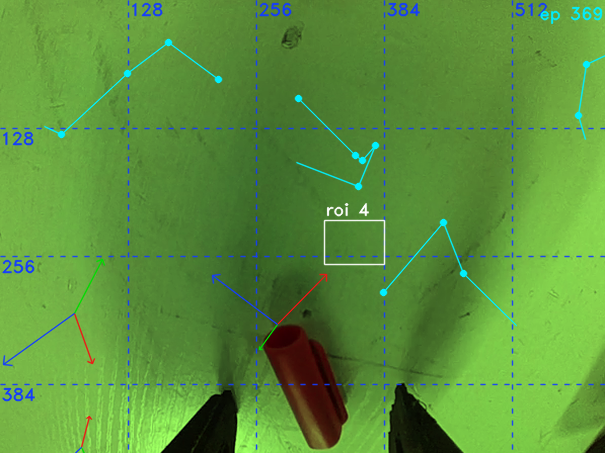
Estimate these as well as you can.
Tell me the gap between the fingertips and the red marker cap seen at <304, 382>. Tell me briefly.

Looks like 0.017 m.

